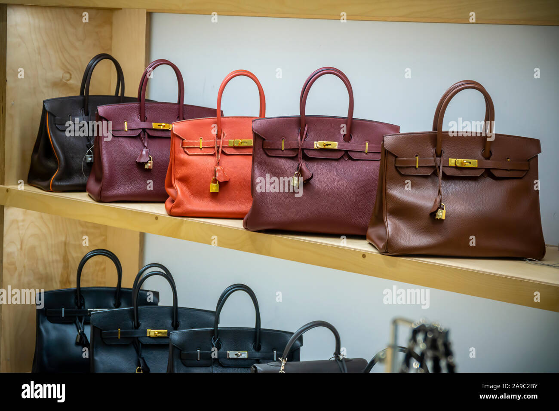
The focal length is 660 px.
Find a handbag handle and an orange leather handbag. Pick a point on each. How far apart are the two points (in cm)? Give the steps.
Handbag handle: at (446, 104), depth ≈ 130.4 cm
Orange leather handbag: at (212, 163), depth ≈ 157.5 cm
Offset in the image plane ≈ 50.2 cm
Depth offset = 157.5 - 130.4 = 27.1 cm
Distance = √(offset in the image plane² + depth offset²) = √(50.2² + 27.1²) = 57.0 cm
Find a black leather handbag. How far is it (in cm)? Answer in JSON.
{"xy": [75, 147], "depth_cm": 176.9}
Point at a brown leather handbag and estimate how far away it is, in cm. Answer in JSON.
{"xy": [459, 191], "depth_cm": 131.4}
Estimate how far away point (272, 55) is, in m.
1.833
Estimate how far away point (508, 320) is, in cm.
157.2
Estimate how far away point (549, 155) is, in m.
1.514
